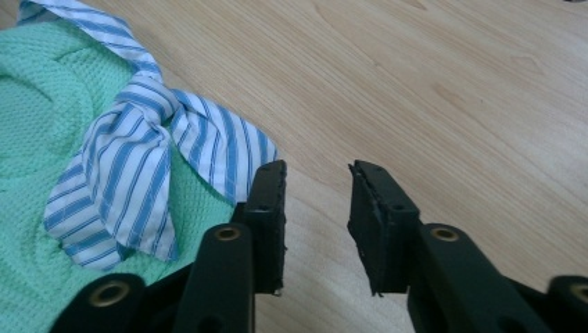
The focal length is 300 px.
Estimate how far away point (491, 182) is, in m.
0.158
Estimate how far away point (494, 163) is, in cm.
16.2
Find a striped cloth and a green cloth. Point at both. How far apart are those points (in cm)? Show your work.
Striped cloth: pixel (107, 218), depth ≈ 12.0 cm
Green cloth: pixel (64, 77), depth ≈ 14.0 cm
Difference across the image ≈ 7.1 cm
Depth difference = 14.0 - 12.0 = 2.0 cm
Total distance = sqrt(difference across the image^2 + depth difference^2) = sqrt(7.1^2 + 2.0^2) = 7.4 cm
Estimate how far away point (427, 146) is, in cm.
16.3
